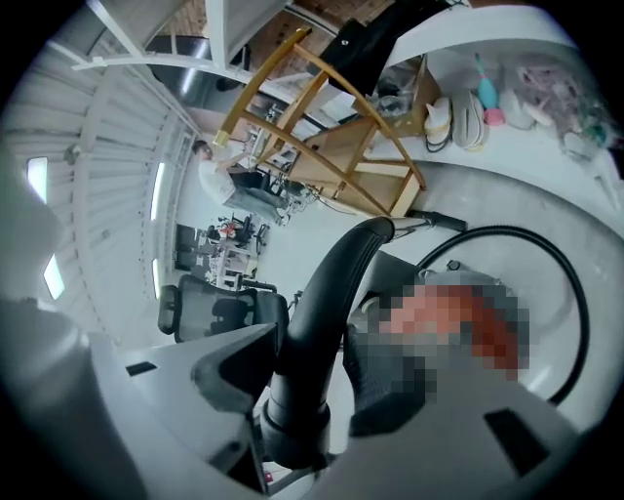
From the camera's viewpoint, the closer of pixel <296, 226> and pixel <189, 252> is pixel <296, 226>.
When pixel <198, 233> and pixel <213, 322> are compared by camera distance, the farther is pixel <198, 233>.
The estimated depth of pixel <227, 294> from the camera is 0.91m.
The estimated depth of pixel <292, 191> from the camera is 1.48m.
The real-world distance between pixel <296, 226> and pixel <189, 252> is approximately 4.52m.
